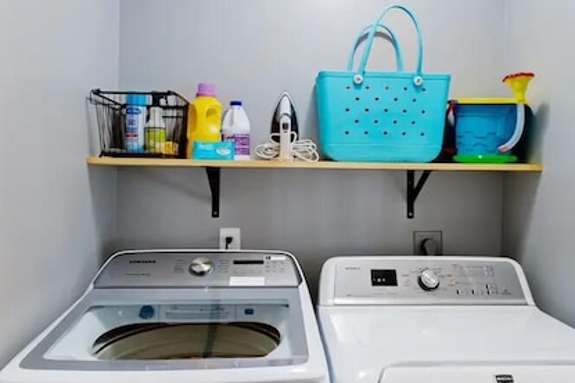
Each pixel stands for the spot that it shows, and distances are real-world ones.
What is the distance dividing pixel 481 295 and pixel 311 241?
0.65 metres

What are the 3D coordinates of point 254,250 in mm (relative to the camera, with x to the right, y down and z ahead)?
(-114, 209, 1803)

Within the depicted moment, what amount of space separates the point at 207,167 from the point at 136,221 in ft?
1.13

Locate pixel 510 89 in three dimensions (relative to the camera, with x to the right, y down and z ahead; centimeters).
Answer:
(80, -37, 181)

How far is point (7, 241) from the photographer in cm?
112

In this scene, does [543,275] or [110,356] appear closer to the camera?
[110,356]

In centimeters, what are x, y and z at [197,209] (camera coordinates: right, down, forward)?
(-34, 7, 196)

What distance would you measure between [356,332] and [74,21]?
1164mm

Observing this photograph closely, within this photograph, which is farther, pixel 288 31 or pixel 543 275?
pixel 288 31

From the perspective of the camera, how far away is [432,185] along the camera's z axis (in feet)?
6.50

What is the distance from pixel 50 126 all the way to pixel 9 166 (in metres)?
0.25

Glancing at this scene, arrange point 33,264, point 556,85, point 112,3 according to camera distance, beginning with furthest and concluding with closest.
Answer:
point 112,3 > point 556,85 > point 33,264

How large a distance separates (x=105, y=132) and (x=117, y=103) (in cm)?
11

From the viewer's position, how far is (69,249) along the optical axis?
1.51m

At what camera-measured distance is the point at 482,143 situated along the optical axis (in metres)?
1.74

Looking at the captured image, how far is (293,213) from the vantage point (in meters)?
1.96

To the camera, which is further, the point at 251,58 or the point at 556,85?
the point at 251,58

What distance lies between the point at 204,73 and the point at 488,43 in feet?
3.63

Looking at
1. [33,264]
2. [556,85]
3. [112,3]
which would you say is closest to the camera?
[33,264]

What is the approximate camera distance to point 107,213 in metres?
1.87

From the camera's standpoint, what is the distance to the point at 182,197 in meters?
1.95

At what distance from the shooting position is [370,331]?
133 cm

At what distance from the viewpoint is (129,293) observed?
153cm
